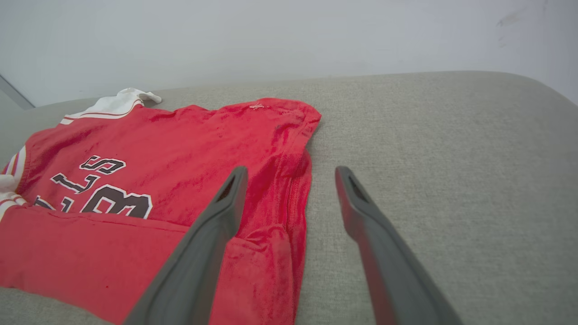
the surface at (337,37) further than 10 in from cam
Yes.

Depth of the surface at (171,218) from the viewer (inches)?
Approximately 7.7 in.

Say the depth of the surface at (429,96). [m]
Approximately 0.285 m.

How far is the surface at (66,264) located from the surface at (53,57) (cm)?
Approximately 74.4 cm.

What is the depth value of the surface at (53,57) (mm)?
Approximately 592 mm.

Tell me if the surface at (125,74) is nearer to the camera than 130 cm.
Yes.

